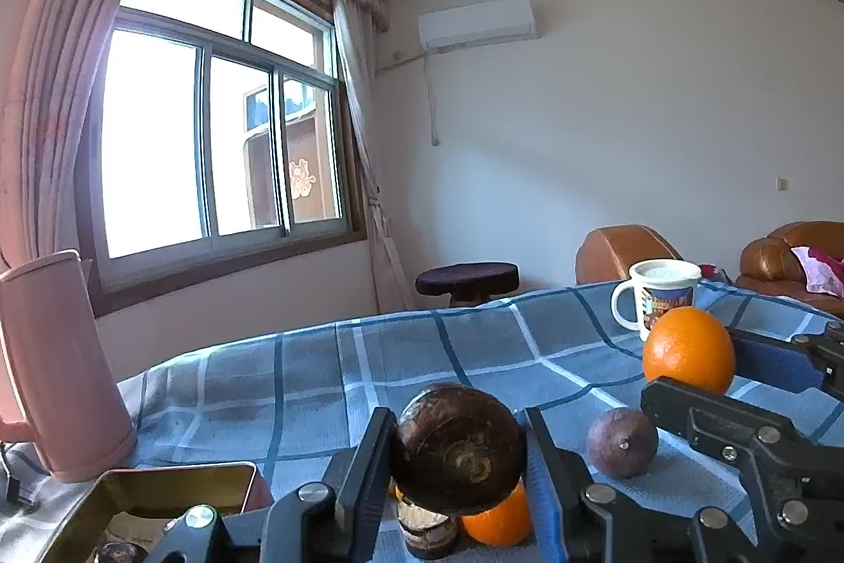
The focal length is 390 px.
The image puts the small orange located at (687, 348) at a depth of 0.11 metres.
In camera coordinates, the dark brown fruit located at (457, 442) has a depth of 0.10 metres.
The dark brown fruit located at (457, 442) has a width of 0.04 metres.
